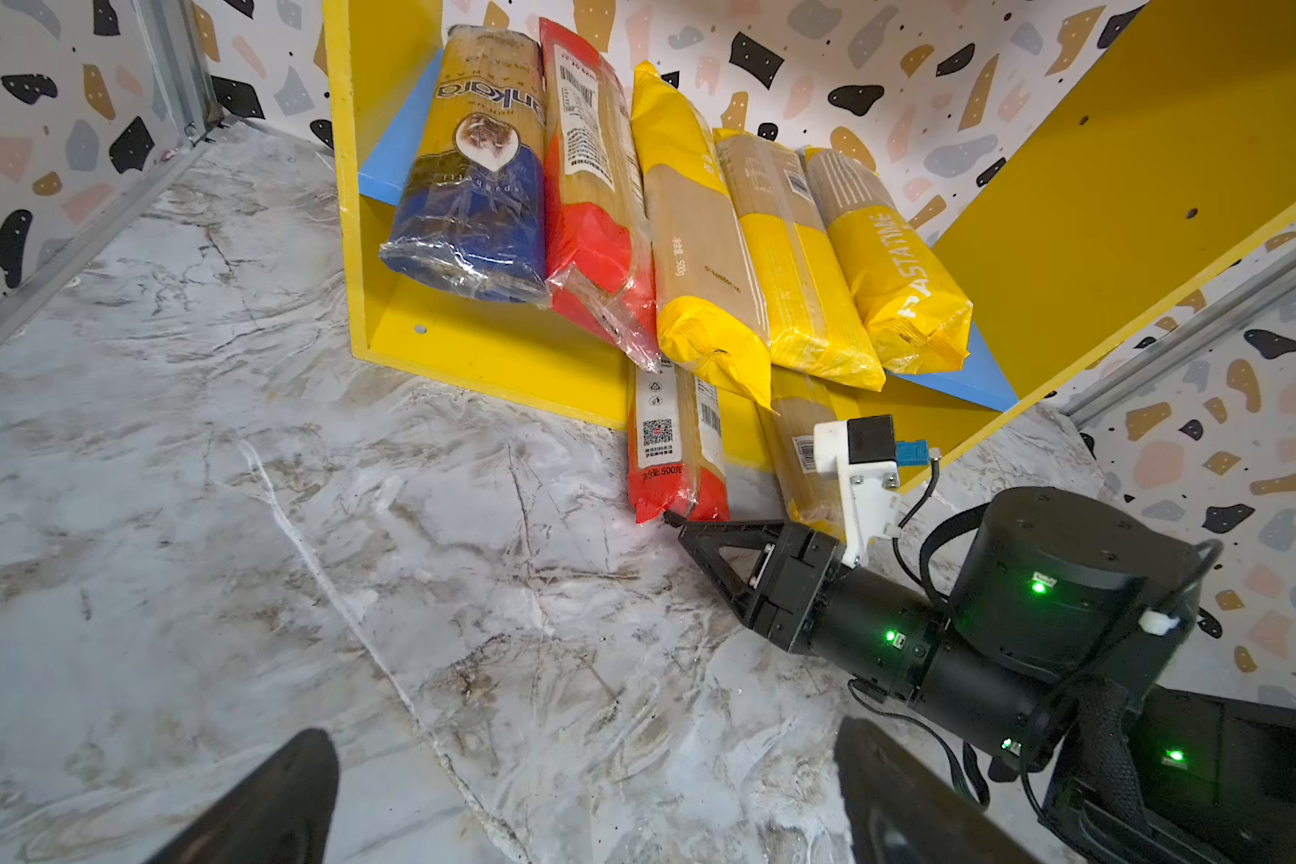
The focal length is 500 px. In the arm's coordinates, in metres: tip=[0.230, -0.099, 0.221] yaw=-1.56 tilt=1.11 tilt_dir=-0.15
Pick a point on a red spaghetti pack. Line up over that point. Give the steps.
Red spaghetti pack: pixel (675, 424)
Going straight down, the gripper lands at: (455, 824)
Error right in the image ≈ 0.133 m
Error up in the image ≈ 0.247 m
Image right, in the arm's axes = (cos(yaw), sin(yaw)) = (cos(-1.56), sin(-1.56)) = (0.011, -1.000)
Image up, in the arm's axes = (-sin(yaw), cos(yaw)) = (1.000, 0.011)
Move = error right × image right + error up × image up = 0.133 × (0.011, -1.000) + 0.247 × (1.000, 0.011) = (0.248, -0.130) m
Goal = tip + move = (0.230, -0.099) + (0.248, -0.130) = (0.478, -0.229) m
Distance to move = √(0.248² + (-0.130)²) = 0.280 m
Already lined up (within 0.02 m)? 0.280 ≥ 0.02, so no
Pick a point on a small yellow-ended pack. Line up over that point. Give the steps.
Small yellow-ended pack: pixel (914, 306)
Going straight down, the gripper lands at: (455, 824)
Error right in the image ≈ 0.237 m
Error up in the image ≈ 0.254 m
Image right, in the arm's axes = (cos(yaw), sin(yaw)) = (cos(-1.56), sin(-1.56)) = (0.011, -1.000)
Image up, in the arm's axes = (-sin(yaw), cos(yaw)) = (1.000, 0.011)
Move = error right × image right + error up × image up = 0.237 × (0.011, -1.000) + 0.254 × (1.000, 0.011) = (0.257, -0.234) m
Goal = tip + move = (0.230, -0.099) + (0.257, -0.234) = (0.487, -0.333) m
Distance to move = √(0.257² + (-0.234)²) = 0.348 m
Already lined up (within 0.02 m)? 0.348 ≥ 0.02, so no
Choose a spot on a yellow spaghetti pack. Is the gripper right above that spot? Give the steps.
Yellow spaghetti pack: pixel (819, 337)
Going straight down, the gripper lands at: (455, 824)
Error right in the image ≈ 0.163 m
Error up in the image ≈ 0.218 m
Image right, in the arm's axes = (cos(yaw), sin(yaw)) = (cos(-1.56), sin(-1.56)) = (0.011, -1.000)
Image up, in the arm's axes = (-sin(yaw), cos(yaw)) = (1.000, 0.011)
Move = error right × image right + error up × image up = 0.163 × (0.011, -1.000) + 0.218 × (1.000, 0.011) = (0.220, -0.161) m
Goal = tip + move = (0.230, -0.099) + (0.220, -0.161) = (0.450, -0.260) m
Distance to move = √(0.220² + (-0.161)²) = 0.273 m
Lined up (within 0.02 m)? 0.273 ≥ 0.02, so no
